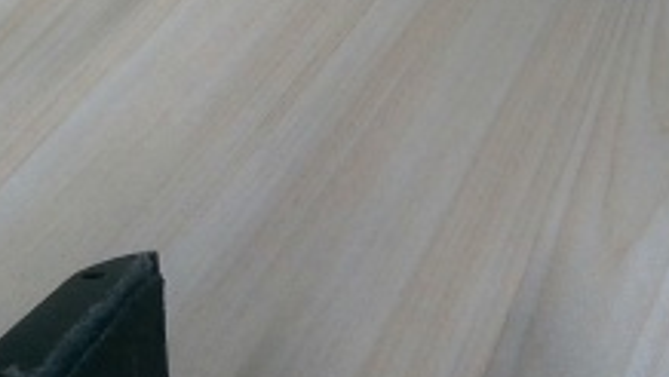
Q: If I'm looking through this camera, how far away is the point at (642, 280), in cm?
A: roughly 14.1 cm
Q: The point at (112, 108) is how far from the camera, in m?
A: roughly 0.154 m
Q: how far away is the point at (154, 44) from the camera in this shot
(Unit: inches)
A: roughly 6.5 in
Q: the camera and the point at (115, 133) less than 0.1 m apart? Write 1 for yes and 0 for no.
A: 0
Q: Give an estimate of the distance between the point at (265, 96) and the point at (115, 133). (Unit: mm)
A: roughly 35 mm
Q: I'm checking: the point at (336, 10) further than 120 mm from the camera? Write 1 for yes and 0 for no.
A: 1
